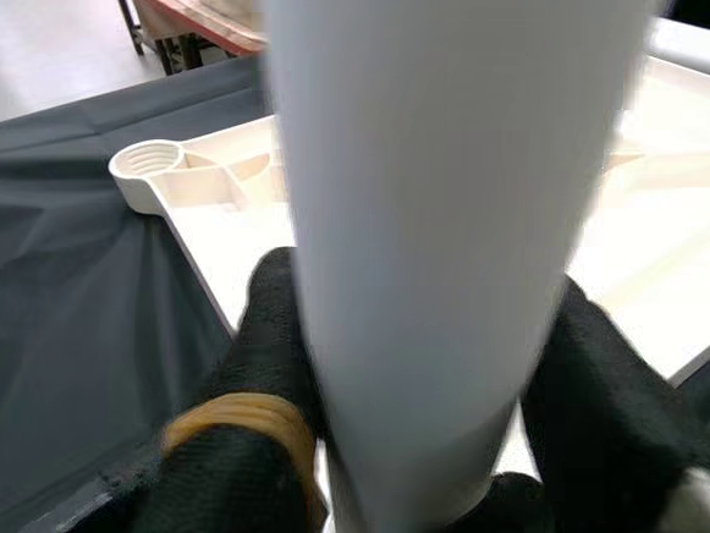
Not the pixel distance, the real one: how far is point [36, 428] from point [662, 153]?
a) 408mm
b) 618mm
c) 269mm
a)
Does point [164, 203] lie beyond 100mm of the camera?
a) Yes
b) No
a)
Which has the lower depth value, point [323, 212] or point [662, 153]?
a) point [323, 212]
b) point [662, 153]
a)
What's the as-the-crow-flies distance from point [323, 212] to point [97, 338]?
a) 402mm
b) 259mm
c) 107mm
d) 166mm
b)
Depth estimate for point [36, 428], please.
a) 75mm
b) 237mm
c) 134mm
b)
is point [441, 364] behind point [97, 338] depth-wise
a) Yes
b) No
b)
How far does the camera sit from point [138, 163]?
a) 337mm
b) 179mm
a)
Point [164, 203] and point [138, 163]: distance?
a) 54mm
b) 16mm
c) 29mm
a)
